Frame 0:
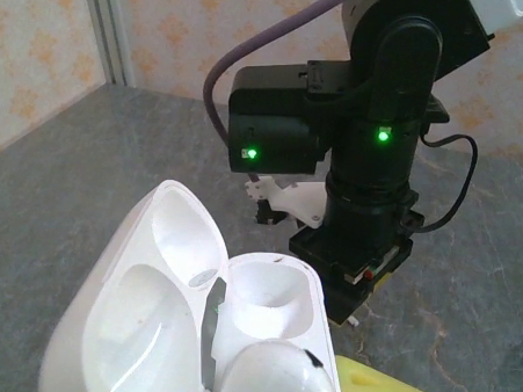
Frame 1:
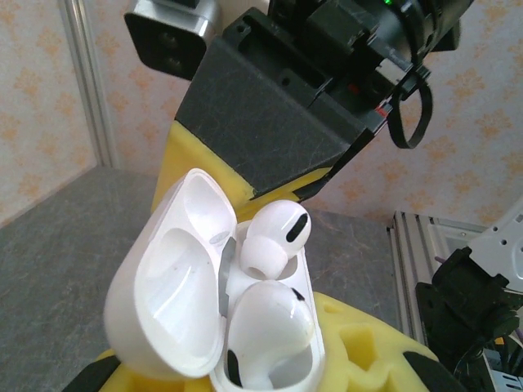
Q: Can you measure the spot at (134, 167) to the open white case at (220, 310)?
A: 33.4 in
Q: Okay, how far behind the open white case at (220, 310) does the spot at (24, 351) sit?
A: 13.3 in
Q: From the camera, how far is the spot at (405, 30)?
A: 5.5 in
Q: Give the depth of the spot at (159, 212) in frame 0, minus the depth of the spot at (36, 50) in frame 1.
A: -20.7 in
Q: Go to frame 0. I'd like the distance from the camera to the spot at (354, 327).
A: 16.5 in
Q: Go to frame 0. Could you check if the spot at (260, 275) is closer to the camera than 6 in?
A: yes
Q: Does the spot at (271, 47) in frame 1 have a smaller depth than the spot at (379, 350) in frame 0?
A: yes
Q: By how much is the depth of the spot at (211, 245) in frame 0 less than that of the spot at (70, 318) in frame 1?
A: 13.9 in
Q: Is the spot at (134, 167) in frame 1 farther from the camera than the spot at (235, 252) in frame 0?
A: yes
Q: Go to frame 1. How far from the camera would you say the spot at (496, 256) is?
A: 13.7 in
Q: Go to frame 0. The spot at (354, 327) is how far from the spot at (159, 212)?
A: 14.7 in
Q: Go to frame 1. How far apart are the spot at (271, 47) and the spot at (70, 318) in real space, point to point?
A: 18.7 in
